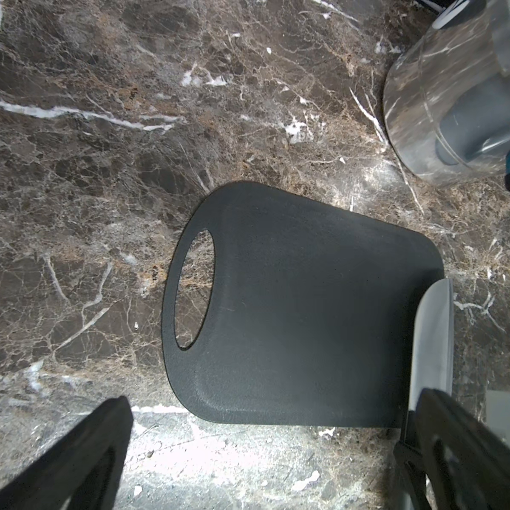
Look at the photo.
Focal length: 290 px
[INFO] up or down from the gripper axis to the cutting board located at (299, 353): down
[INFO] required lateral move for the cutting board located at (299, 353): right
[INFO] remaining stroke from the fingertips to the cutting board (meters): 0.147
